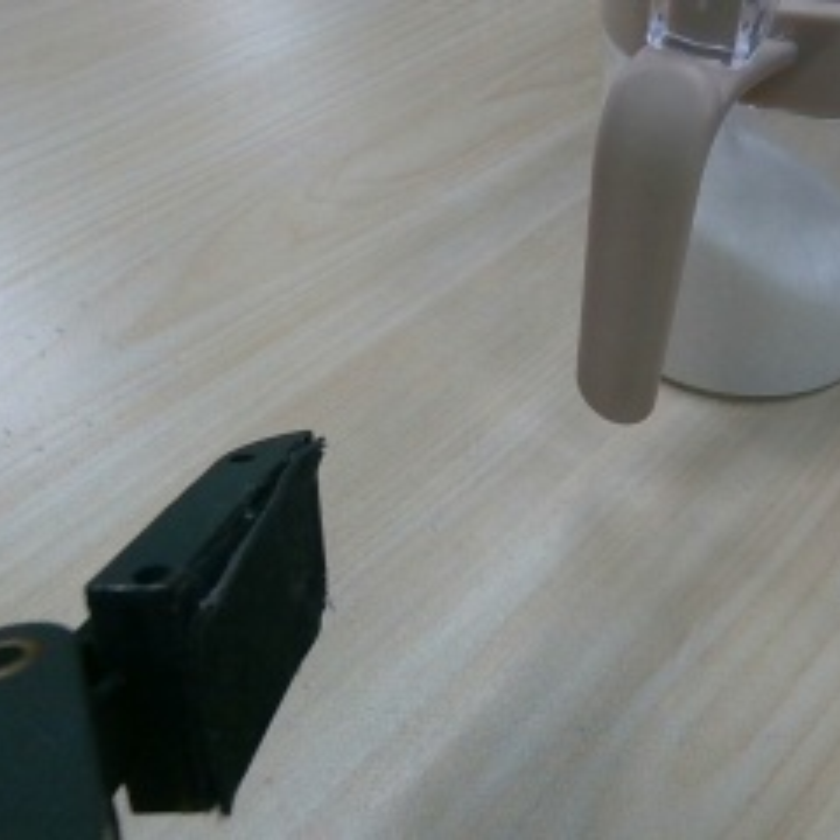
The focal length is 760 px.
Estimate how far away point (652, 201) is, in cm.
11.9
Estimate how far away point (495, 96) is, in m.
0.290
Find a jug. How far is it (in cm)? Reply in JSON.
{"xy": [792, 117], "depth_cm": 13.3}
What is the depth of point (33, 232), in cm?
24.2
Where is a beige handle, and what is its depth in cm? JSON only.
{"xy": [673, 92], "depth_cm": 11.2}
